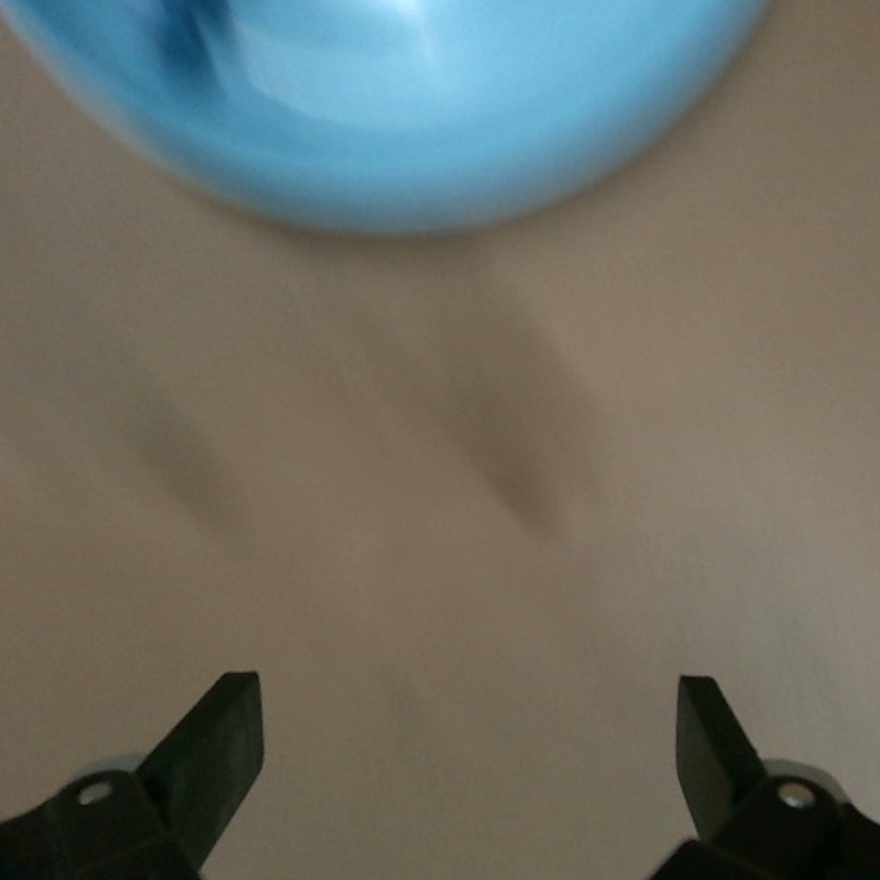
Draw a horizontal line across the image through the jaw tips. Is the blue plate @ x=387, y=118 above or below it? The blue plate @ x=387, y=118 appears above the jaw tips in the image.
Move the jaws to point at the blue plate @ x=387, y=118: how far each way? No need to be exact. It needs 1 inch to the left and 6 inches up.
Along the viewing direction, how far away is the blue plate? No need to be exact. It's 7 inches away.
